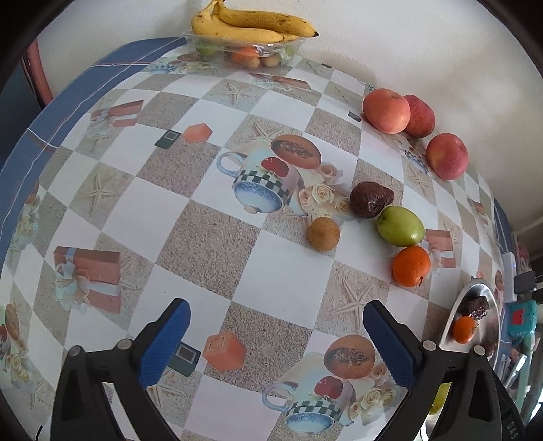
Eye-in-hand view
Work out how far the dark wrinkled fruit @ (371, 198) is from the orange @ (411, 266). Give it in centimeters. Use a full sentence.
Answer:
The straight-line distance between the dark wrinkled fruit @ (371, 198) and the orange @ (411, 266) is 6.9 centimeters.
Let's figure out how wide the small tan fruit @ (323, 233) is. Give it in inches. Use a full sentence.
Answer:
Side to side, the width of the small tan fruit @ (323, 233) is about 1.0 inches.
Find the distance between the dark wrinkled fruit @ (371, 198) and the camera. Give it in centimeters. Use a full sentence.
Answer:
Measured from the camera, the dark wrinkled fruit @ (371, 198) is 16.7 centimeters away.
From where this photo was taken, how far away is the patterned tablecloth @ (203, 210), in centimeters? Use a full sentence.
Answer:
From the viewpoint of this photo, the patterned tablecloth @ (203, 210) is 16.5 centimeters away.
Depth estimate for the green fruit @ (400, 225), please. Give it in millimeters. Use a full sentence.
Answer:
In this image, the depth of the green fruit @ (400, 225) is roughly 162 millimeters.
